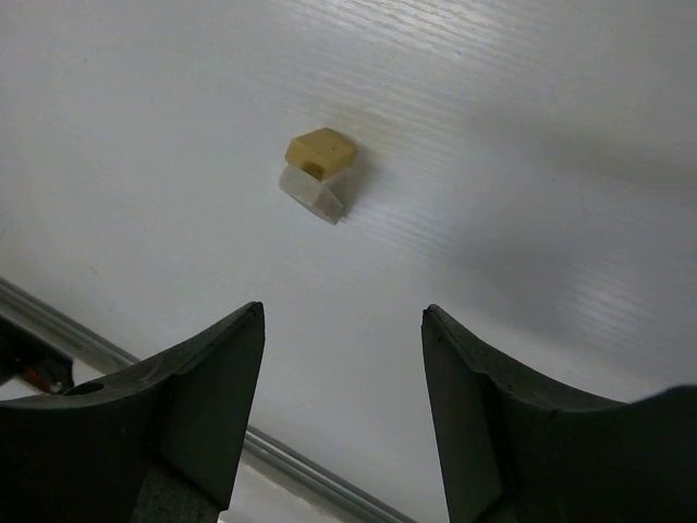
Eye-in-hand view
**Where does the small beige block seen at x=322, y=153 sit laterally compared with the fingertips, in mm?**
left by 11 mm

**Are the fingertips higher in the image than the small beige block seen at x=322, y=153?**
no

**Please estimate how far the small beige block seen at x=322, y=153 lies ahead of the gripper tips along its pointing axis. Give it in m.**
0.086 m

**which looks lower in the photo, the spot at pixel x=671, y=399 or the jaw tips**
the spot at pixel x=671, y=399

